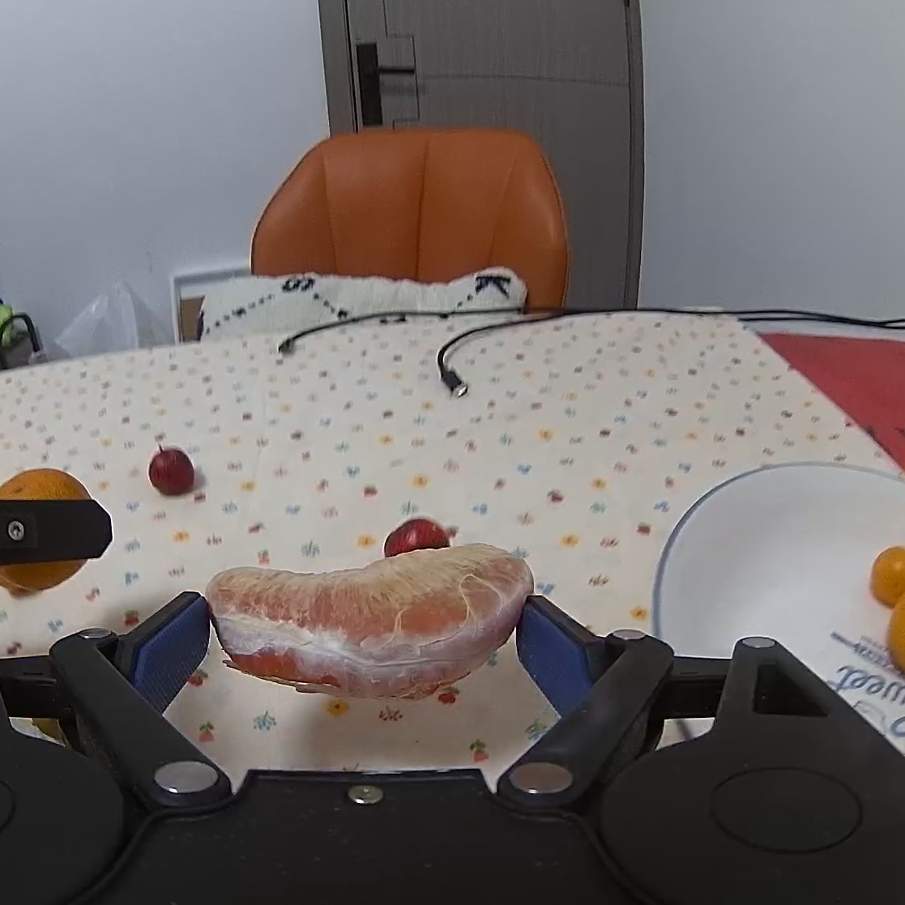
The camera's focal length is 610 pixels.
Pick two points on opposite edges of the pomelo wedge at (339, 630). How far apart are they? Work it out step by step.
True size ~ 6.5 cm
Edge pixels: (221, 643), (521, 612)
Size in pixels = sqrt((521 - 221)**2 + (643 - 612)**2) = 302 px
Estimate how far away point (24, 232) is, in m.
1.562
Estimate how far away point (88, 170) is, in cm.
148.4
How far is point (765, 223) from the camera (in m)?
0.976
